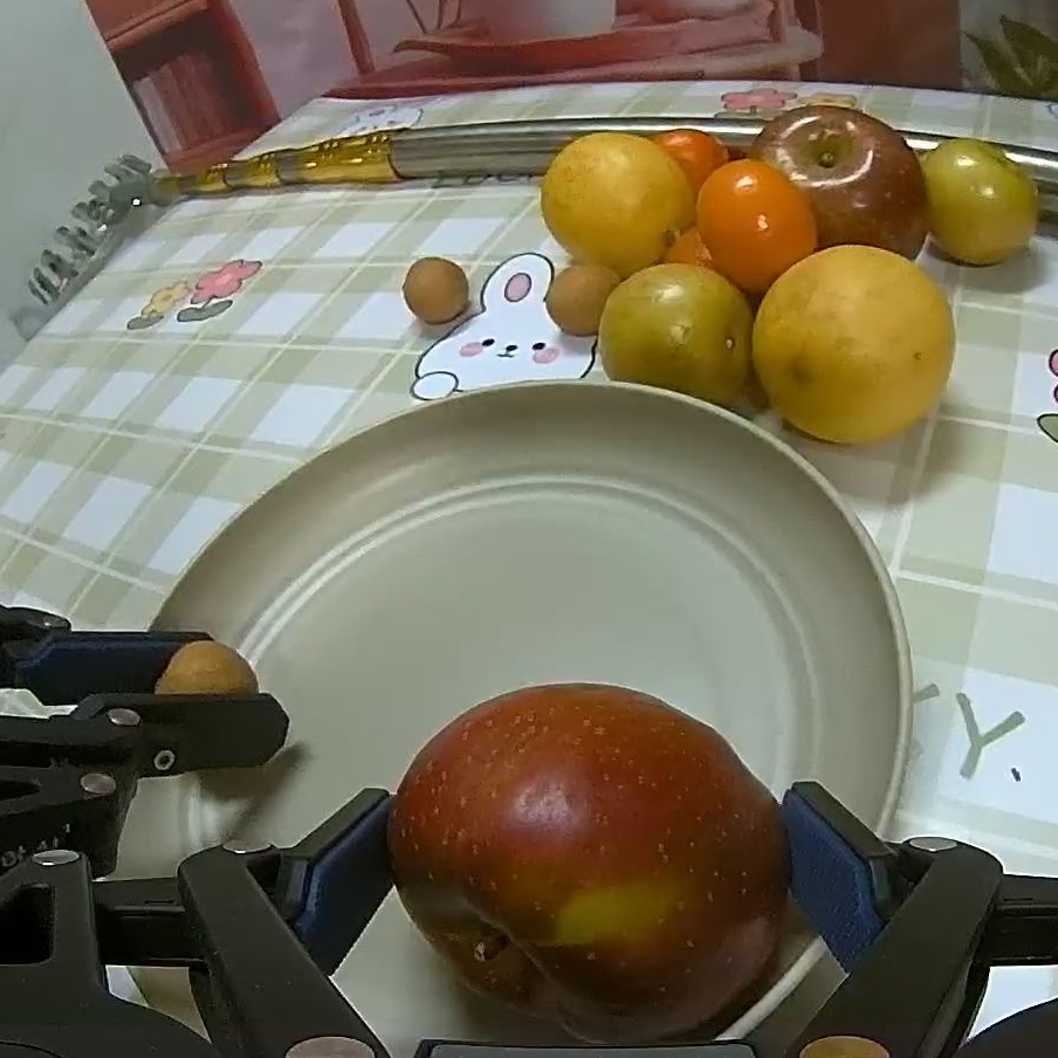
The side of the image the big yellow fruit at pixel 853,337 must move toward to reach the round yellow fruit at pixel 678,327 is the left.
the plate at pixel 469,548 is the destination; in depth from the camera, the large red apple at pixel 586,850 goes farther
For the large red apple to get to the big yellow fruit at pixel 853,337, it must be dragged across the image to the right.
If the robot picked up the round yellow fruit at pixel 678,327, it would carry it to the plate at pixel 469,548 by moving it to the left in the frame.
